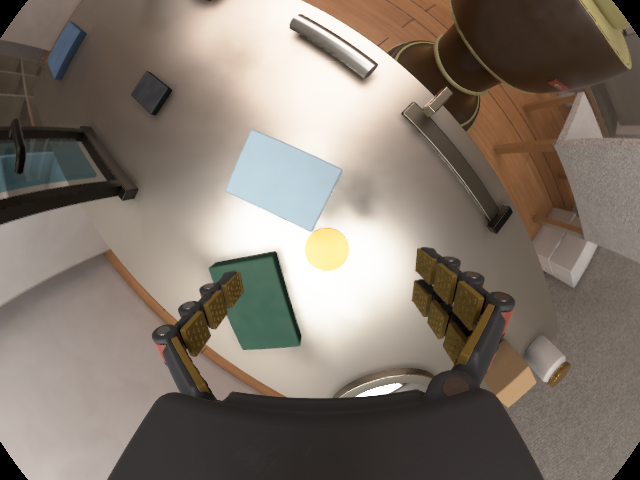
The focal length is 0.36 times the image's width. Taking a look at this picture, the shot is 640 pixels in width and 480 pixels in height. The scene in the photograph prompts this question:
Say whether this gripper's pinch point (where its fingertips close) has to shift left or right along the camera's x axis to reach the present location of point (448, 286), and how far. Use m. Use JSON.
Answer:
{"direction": "right", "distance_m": 0.065}

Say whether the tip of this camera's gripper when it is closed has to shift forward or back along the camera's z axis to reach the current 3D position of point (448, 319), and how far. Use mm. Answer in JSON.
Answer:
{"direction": "back", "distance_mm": 50}

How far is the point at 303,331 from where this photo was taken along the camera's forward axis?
342 millimetres

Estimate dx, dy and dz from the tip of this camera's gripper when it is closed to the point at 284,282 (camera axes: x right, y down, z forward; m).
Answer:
(-0.056, 0.030, 0.147)

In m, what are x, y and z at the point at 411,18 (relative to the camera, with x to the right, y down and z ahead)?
(0.518, -1.253, 0.775)

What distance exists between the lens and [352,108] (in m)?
0.26

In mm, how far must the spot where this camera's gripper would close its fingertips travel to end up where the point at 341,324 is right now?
200

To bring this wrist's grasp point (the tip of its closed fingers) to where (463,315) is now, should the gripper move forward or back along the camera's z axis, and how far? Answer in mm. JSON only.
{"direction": "back", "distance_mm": 74}

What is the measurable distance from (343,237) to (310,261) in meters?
0.06

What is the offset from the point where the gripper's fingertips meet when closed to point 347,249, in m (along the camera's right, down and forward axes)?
(0.031, -0.017, 0.135)

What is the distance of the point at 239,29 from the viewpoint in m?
0.22

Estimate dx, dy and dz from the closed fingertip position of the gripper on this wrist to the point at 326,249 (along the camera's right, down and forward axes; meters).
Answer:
(0.003, -0.017, 0.136)

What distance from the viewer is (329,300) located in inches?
12.81

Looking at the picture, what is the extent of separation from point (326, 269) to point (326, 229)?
0.06 meters

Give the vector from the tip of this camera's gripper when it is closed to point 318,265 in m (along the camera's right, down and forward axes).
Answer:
(-0.008, 0.005, 0.142)

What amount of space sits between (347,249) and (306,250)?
0.06 metres

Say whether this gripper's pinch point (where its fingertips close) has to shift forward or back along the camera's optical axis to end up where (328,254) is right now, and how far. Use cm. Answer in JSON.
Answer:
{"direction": "forward", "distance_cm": 13.7}

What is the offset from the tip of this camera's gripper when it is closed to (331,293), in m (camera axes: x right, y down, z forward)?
(0.011, 0.048, 0.156)

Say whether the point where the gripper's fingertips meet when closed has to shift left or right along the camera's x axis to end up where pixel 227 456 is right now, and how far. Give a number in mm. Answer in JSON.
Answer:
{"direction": "left", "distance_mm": 24}

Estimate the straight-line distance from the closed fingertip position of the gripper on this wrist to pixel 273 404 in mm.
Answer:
122
